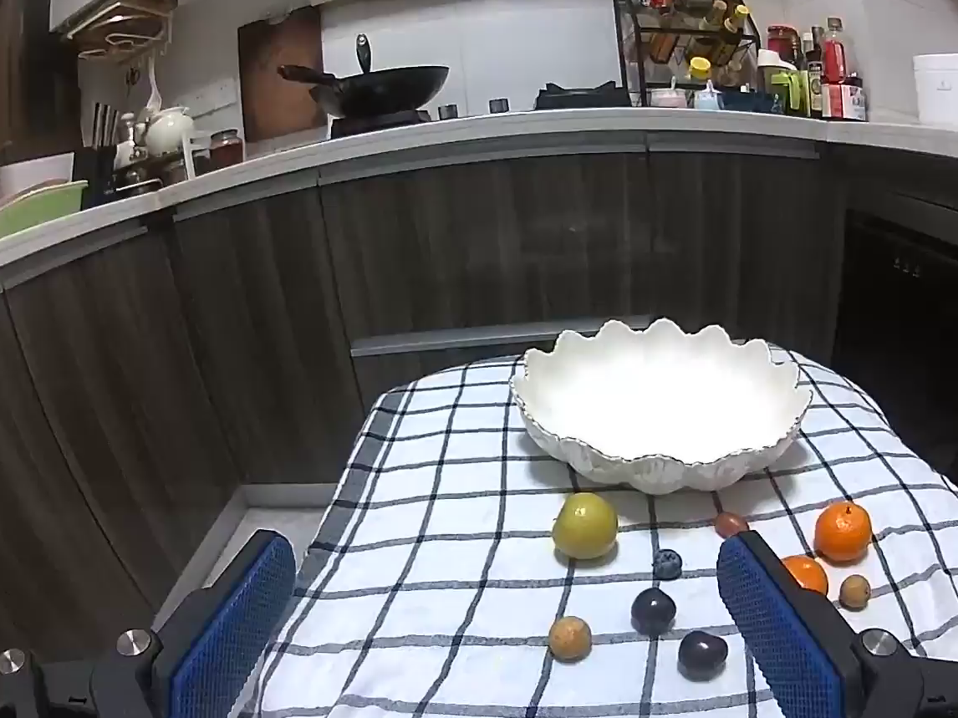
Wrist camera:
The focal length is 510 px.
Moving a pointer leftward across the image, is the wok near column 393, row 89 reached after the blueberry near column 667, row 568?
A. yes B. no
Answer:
A
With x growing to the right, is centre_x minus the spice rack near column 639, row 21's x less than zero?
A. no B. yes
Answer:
B
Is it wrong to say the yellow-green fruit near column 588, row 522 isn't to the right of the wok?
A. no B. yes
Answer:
B
